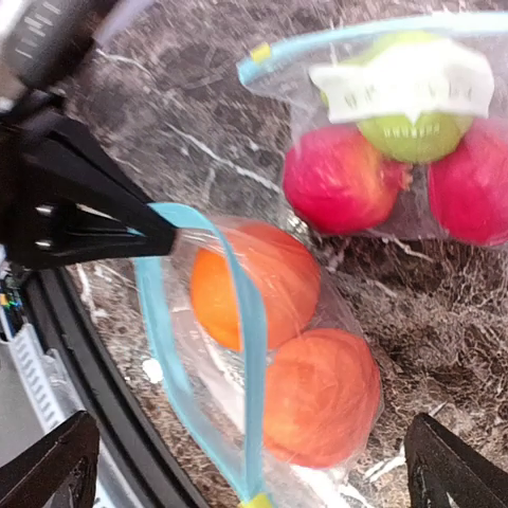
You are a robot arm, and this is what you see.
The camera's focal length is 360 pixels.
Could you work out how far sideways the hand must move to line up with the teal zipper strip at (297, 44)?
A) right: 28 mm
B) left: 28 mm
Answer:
A)
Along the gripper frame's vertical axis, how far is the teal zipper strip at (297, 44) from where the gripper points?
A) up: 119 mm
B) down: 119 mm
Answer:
A)
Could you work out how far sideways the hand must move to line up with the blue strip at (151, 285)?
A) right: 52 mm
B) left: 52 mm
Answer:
B)
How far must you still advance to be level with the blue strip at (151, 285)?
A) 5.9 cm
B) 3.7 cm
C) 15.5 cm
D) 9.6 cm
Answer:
D)
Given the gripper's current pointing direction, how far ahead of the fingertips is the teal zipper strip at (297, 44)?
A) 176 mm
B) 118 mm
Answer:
A)
